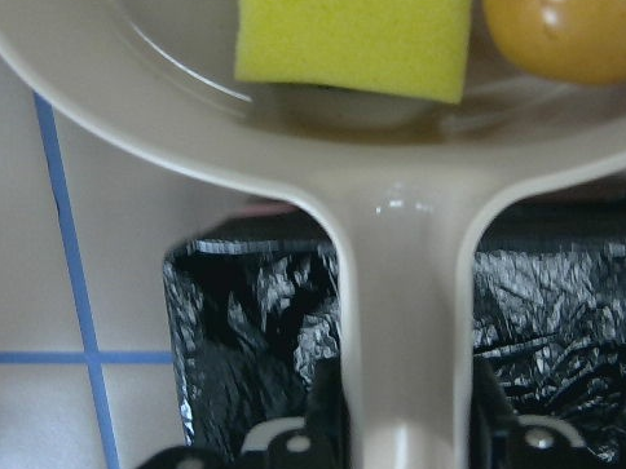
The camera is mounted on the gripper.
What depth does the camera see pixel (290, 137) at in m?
0.189
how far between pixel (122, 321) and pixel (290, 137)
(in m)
0.260
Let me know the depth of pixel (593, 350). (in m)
0.332
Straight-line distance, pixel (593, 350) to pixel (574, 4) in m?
0.240
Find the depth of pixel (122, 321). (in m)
0.404
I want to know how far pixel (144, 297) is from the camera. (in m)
0.398
